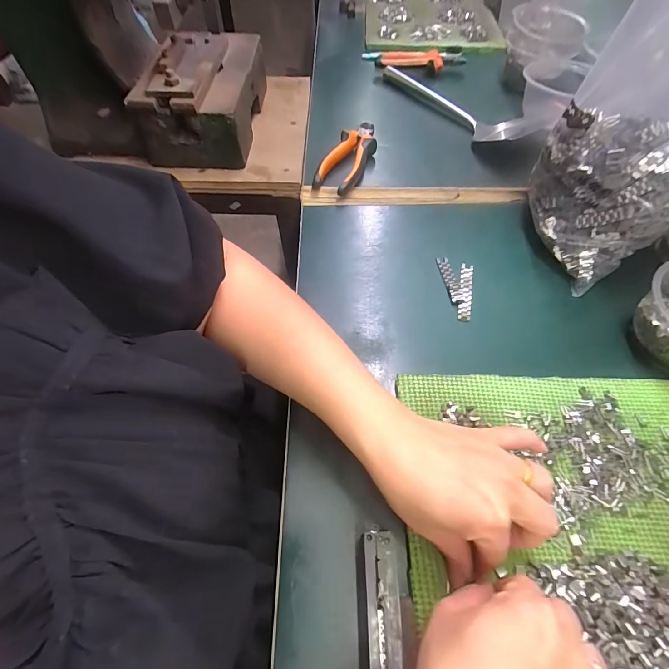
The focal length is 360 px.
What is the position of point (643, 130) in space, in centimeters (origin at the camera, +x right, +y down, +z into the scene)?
(29.3, -19.3, 34.5)

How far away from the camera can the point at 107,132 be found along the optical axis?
21.05 inches

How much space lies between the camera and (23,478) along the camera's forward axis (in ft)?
0.500

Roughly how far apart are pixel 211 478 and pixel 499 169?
557 mm

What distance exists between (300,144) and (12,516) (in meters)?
0.567

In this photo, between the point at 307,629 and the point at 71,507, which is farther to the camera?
the point at 307,629

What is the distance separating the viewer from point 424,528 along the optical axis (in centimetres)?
23.1

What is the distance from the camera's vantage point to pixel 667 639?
22.5cm

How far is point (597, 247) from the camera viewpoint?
1.257 feet

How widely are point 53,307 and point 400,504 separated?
217mm

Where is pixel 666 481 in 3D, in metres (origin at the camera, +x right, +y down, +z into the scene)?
(0.265, 0.117, 0.291)

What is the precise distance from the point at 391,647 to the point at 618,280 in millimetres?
425

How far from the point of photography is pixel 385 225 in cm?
45.3

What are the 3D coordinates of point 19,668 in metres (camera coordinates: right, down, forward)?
(-0.125, 0.132, 0.144)

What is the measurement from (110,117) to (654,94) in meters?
0.668

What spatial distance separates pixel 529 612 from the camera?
0.597 feet

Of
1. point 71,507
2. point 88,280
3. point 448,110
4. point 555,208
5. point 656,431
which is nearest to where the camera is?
point 71,507

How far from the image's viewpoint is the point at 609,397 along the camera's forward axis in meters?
0.326

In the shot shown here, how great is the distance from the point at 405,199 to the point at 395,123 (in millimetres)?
345

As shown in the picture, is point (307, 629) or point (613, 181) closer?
point (307, 629)

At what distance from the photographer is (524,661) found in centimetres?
17.0

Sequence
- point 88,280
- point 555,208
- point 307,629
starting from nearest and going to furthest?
point 88,280
point 307,629
point 555,208
